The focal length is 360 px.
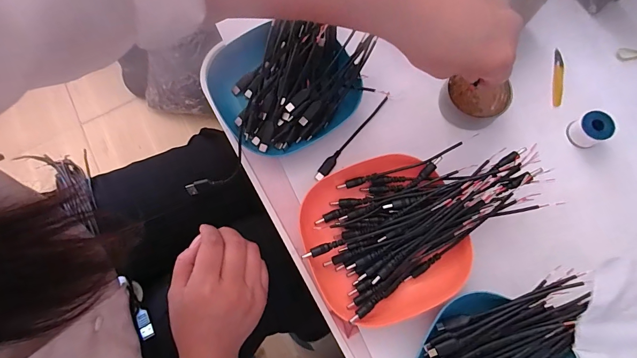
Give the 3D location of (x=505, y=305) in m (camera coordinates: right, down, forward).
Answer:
(0.156, 0.106, 0.299)

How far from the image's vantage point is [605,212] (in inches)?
13.37

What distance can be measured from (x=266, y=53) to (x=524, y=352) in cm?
36.4

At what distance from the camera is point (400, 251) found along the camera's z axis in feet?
1.039

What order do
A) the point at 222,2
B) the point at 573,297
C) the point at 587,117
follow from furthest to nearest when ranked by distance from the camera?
1. the point at 587,117
2. the point at 573,297
3. the point at 222,2

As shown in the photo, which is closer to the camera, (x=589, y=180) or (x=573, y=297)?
(x=573, y=297)

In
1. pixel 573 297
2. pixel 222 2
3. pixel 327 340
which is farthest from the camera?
pixel 327 340

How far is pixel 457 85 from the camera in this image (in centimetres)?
35.4

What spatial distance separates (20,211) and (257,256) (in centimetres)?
18.6

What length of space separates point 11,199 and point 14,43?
0.300 ft

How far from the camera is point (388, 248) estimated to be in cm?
32.0

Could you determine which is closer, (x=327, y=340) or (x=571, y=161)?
(x=571, y=161)

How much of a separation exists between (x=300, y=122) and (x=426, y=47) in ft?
0.471

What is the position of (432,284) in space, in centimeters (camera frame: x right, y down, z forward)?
(10.0, 9.3, 31.5)

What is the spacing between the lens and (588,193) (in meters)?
0.347

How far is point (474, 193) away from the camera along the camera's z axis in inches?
11.96

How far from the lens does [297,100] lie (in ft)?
1.183

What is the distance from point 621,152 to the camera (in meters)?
0.357

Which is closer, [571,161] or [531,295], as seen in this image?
[531,295]

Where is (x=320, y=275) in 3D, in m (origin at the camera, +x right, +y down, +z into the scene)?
(0.002, 0.089, 0.329)

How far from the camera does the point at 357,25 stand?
0.261 metres

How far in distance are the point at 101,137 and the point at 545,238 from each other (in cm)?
100.6

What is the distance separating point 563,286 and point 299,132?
26.5 cm
